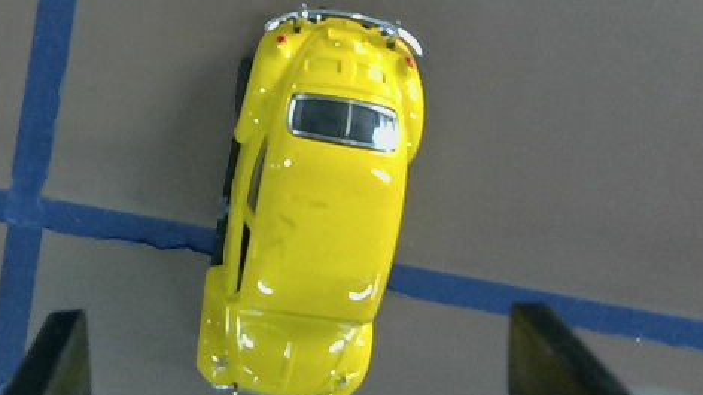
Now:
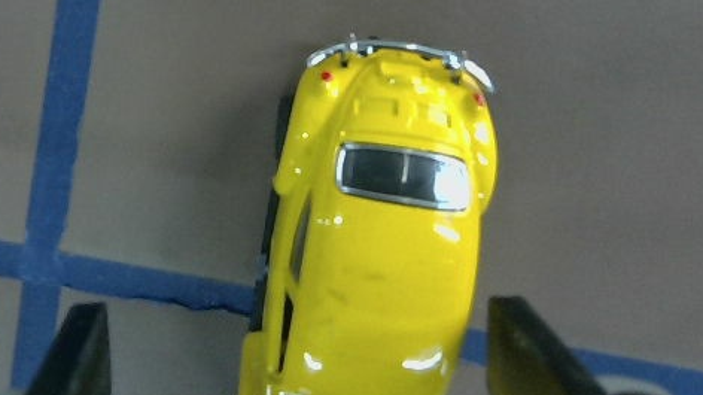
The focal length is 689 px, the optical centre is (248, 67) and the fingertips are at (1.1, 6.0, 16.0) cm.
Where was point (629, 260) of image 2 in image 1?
[536, 204]
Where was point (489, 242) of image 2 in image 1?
[416, 186]
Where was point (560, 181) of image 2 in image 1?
[478, 136]
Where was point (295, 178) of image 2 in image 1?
[253, 127]
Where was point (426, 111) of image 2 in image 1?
[365, 69]
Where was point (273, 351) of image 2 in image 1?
[232, 275]
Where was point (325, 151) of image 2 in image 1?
[279, 102]
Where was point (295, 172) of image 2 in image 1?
[253, 122]
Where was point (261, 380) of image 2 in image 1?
[221, 307]
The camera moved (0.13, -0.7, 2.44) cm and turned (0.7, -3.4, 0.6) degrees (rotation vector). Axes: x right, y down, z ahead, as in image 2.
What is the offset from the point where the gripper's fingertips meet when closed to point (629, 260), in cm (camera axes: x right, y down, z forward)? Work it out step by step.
Same point in image 1: (536, 204)
Lens distortion: small
With the camera's turn undone = (536, 204) rotated by (-0.7, 3.4, -0.6) degrees = (588, 213)
Parallax in y = 213 − 260 = -47 px
Pixels from centre = 213 − 67 = 146 px
Depth = (focal length × move down − pixels from centre × move ahead) / parallax = (689 × (-0.7) − 146 × 2.44) / (-47) = (-482.3 − 356.24) / (-47) = -838.54 / (-47) = 17.8 cm
Right of the camera = (x − centre x) × depth / focal length = (629 − 248) × 17.8 / 689 = 9.8 cm
Down from the camera = (y − centre y) × depth / focal length = (260 − 67) × 17.8 / 689 = 5.0 cm
From the fingertips = (right, down, depth) − fingertips = (9.8, 5.0, 17.8) − (1.1, 6.0, 16.0) = (8.7, -1.0, 1.8) cm
Is that point where the fingertips would close? no
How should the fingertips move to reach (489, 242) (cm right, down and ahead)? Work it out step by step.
Same point in image 1: (416, 186)
Lens distortion: small
With the camera's turn undone = (416, 186) rotated by (-0.7, 3.4, -0.6) degrees = (462, 195)
Parallax in y = 195 − 242 = -47 px
Pixels from centre = 195 − 67 = 128 px
Depth = (focal length × move down − pixels from centre × move ahead) / parallax = (689 × (-0.7) − 128 × 2.44) / (-47) = (-482.3 − 312.32) / (-47) = -794.62 / (-47) = 16.9 cm
Right of the camera = (x − centre x) × depth / focal length = (489 − 248) × 16.9 / 689 = 5.9 cm
Down from the camera = (y − centre y) × depth / focal length = (242 − 67) × 16.9 / 689 = 4.3 cm
From the fingertips = (right, down, depth) − fingertips = (5.9, 4.3, 16.9) − (1.1, 6.0, 16.0) = (4.8, -1.7, 0.9) cm
Is that point where the fingertips would close? maybe
